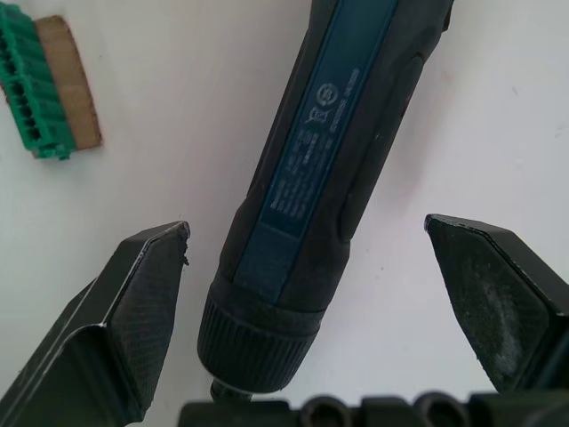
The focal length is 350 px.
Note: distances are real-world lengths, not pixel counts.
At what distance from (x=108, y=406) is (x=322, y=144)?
0.073 metres

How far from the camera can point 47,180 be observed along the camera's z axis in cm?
13.4

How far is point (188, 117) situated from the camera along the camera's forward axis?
0.126m

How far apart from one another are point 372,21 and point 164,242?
3.05 inches

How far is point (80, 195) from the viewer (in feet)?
0.441

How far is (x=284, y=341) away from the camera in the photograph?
98 millimetres

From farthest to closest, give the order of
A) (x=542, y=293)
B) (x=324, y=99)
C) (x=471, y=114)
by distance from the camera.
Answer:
1. (x=471, y=114)
2. (x=324, y=99)
3. (x=542, y=293)

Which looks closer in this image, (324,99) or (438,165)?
(324,99)

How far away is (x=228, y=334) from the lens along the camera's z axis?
0.319 ft

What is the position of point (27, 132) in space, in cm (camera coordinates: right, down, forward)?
(-9.4, -2.8, 12.6)

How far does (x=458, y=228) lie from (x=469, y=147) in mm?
48

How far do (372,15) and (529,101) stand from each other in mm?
72

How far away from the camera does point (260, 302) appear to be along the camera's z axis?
96 millimetres

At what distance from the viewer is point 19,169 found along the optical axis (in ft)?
0.435

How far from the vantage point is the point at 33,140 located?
0.127 metres

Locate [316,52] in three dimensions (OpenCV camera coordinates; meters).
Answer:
(0.009, -0.041, 0.091)

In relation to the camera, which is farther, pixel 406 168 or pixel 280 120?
pixel 406 168
